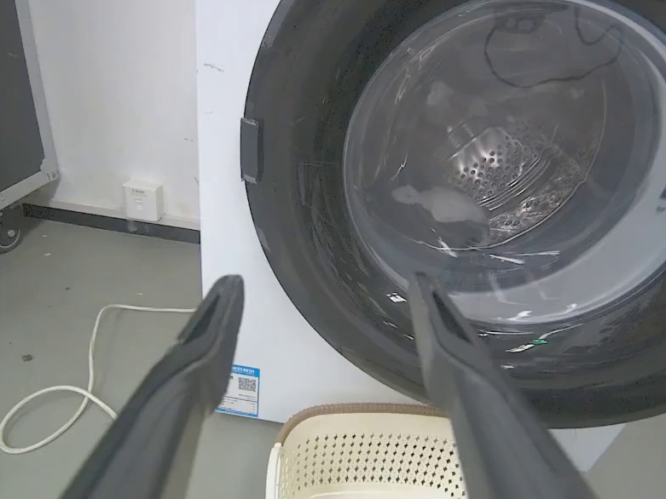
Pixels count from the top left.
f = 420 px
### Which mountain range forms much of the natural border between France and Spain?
The Pyrenees form much of the natural border between France and Spain.

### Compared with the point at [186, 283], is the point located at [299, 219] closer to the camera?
Yes

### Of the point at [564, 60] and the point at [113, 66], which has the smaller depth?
The point at [564, 60]

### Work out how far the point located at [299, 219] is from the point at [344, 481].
395 mm

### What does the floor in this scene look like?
The floor is a plain, smooth grey surface.

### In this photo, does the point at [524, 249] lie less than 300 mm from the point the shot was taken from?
No

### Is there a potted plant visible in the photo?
No, there is not.

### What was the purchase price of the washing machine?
The price of the washing machine cannot be determined from the photo.

